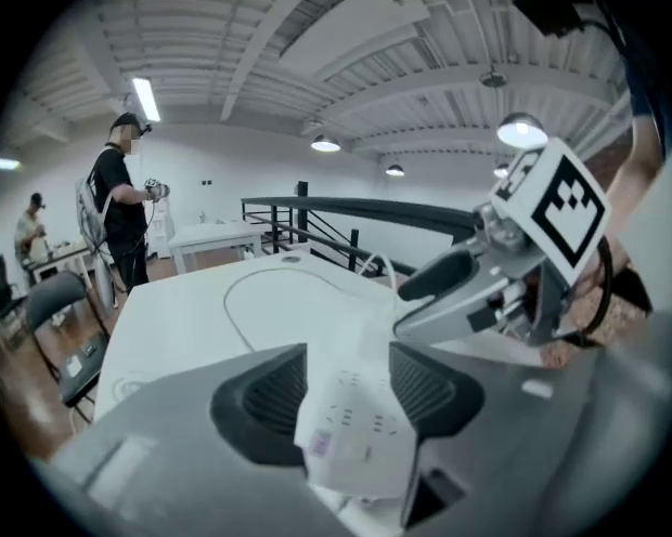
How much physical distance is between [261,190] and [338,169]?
226.0 centimetres

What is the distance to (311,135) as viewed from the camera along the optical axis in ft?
11.224

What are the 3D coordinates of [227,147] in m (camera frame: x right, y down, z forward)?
(-2.267, -2.473, 2.531)

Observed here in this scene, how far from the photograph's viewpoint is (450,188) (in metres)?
3.605

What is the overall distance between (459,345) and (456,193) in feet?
16.274

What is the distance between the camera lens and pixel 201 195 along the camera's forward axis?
2.613 meters

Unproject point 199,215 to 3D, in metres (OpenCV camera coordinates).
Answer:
(-2.835, -1.073, 2.746)

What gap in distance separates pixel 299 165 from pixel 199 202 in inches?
96.10

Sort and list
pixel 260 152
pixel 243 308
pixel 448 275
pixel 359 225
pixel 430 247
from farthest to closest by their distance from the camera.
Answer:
pixel 359 225
pixel 430 247
pixel 260 152
pixel 243 308
pixel 448 275

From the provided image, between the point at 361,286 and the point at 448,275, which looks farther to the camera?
the point at 361,286

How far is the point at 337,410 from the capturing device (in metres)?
0.140

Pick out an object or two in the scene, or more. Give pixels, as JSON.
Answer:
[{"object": "power strip", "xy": [357, 423]}]

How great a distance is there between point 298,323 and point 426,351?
0.241 meters

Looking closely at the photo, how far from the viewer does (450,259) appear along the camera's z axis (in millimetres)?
152

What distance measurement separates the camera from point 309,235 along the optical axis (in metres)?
0.972

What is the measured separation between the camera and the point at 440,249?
411.4 centimetres

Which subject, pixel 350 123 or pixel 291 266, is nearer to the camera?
pixel 291 266

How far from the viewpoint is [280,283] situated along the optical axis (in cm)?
41.1
